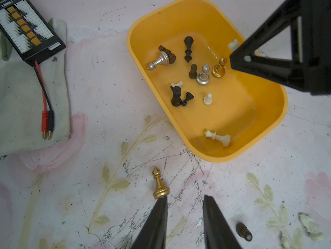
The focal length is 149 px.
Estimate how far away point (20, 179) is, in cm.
22.8
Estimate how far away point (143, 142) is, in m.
0.250
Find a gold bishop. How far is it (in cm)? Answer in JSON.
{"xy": [159, 185], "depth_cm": 22.0}
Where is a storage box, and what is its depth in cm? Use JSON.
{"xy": [252, 107], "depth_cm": 27.0}
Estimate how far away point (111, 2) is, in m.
0.331
